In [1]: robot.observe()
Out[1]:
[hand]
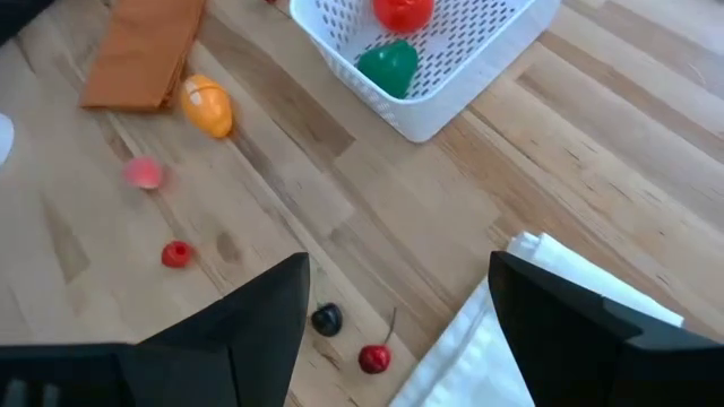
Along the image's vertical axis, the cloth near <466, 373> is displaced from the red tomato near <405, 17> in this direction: down.
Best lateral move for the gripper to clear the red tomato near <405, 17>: left.
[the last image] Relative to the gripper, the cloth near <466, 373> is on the right.
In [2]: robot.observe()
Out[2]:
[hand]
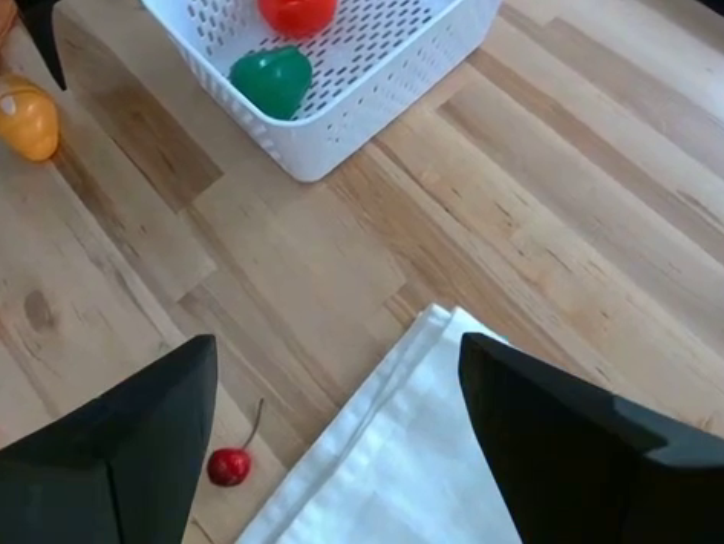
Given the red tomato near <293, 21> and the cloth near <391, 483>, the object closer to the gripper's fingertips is the cloth.
